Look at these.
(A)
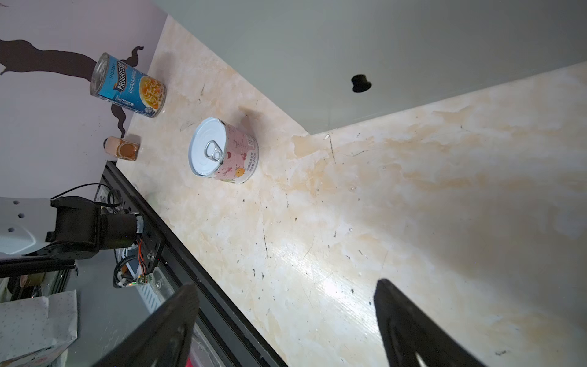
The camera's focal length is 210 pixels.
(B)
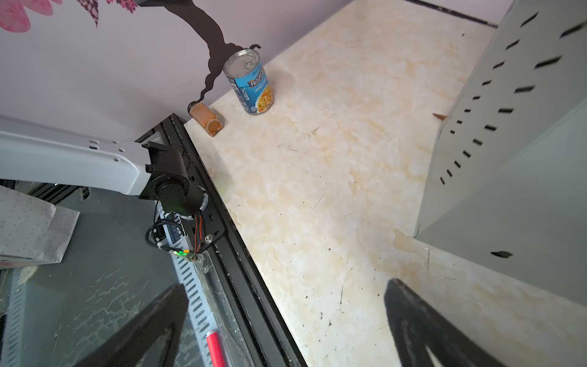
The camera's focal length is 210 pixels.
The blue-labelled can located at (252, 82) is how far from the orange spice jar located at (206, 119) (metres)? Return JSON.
{"estimate_m": 0.145}
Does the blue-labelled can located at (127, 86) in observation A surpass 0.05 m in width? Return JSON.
{"estimate": true}
